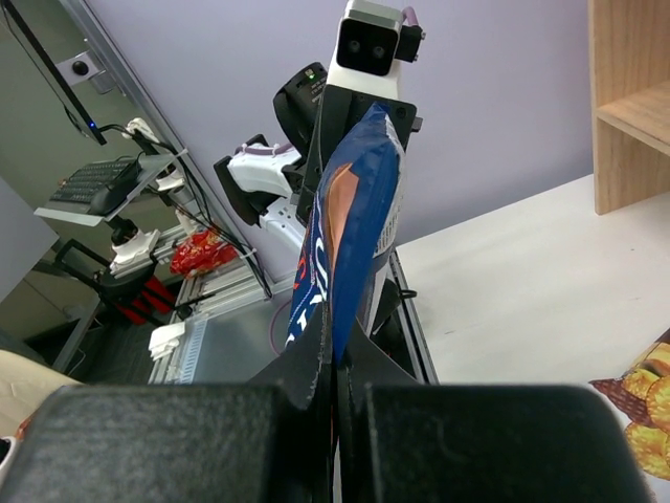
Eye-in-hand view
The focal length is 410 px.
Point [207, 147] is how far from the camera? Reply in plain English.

By my estimate, point [207, 147] is 81.3 centimetres from the camera.

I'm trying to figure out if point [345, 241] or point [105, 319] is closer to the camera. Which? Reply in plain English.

The nearer to the camera, of point [345, 241] and point [105, 319], is point [345, 241].

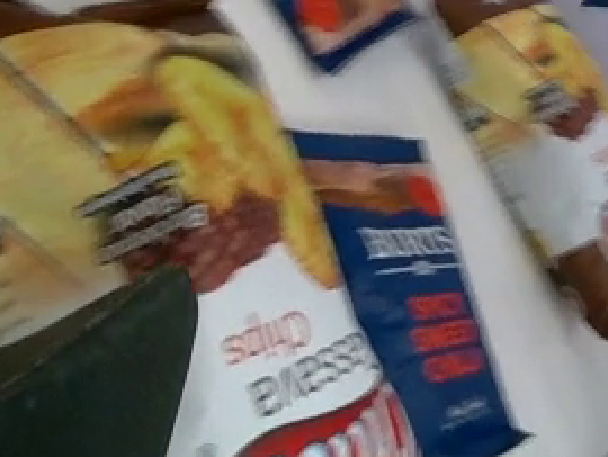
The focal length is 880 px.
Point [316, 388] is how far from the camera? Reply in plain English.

By my estimate, point [316, 388] is 33.2 centimetres from the camera.

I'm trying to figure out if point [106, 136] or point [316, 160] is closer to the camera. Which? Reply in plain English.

The nearer to the camera, of point [106, 136] and point [316, 160], is point [106, 136].

